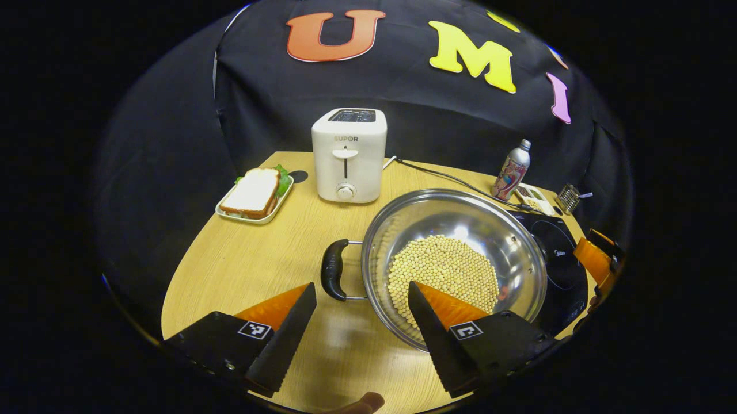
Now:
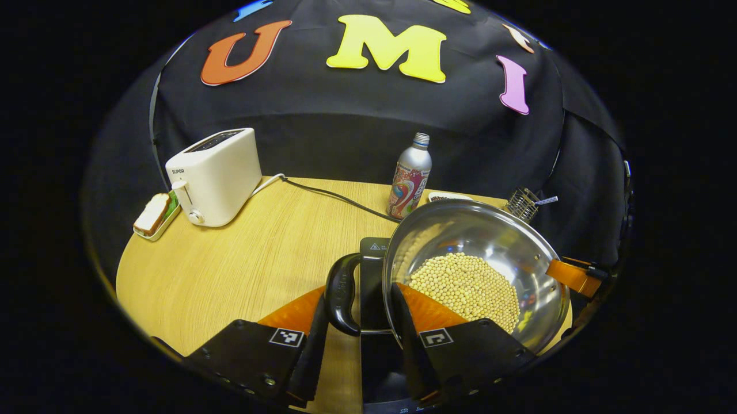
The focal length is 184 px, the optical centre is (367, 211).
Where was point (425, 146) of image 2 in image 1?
[527, 149]
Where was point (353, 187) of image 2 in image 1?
[458, 173]
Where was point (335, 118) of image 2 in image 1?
[437, 111]
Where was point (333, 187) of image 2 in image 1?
[447, 172]
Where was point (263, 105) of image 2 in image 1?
[369, 89]
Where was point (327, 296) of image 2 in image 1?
on the gripper
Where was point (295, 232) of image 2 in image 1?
hidden
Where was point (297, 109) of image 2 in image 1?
[404, 98]
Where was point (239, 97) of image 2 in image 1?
[340, 77]
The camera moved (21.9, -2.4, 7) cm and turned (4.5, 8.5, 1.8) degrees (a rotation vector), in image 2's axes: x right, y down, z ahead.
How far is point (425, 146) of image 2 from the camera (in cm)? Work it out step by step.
Match in image 1: (527, 149)
Lens distortion: too large to triangulate
Estimated depth ≈ 26.8 cm
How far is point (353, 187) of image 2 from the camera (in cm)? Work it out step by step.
Match in image 1: (458, 173)
Lens distortion: too large to triangulate
Estimated depth ≈ 42.1 cm
